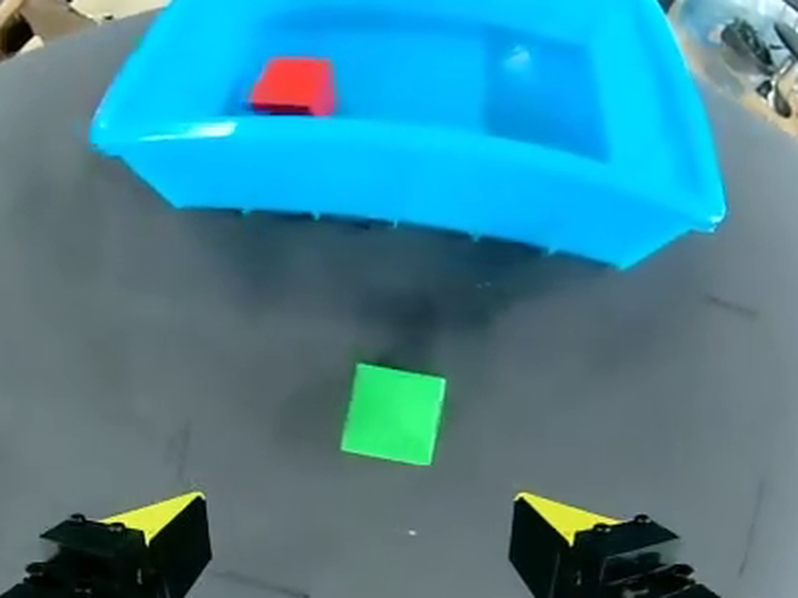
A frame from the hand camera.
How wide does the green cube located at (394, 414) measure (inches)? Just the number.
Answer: 1.2
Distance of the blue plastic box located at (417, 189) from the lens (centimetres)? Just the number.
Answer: 14.0
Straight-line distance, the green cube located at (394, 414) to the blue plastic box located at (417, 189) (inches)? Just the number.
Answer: 3.1
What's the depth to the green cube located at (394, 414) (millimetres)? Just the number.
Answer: 138
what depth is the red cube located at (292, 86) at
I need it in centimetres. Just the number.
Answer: 15.2
